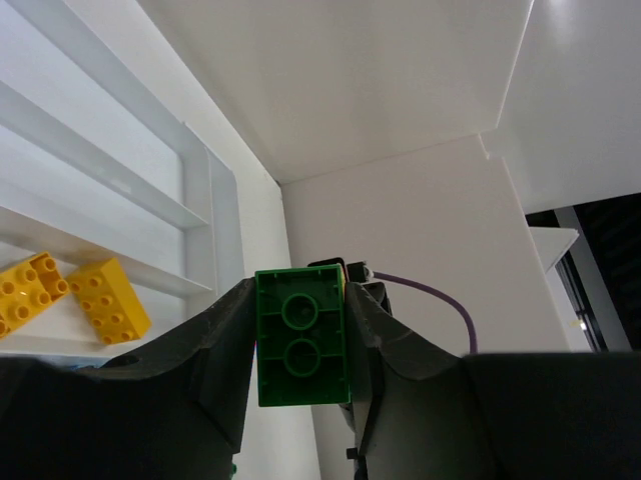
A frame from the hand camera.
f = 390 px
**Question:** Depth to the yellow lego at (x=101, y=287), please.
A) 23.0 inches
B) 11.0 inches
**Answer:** B

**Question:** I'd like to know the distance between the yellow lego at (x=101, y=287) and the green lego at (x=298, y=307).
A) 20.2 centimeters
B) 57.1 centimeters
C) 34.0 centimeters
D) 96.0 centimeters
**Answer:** A

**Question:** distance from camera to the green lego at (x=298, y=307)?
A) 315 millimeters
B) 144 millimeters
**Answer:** B

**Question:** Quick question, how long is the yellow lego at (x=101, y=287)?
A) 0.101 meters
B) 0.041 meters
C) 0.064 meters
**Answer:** C

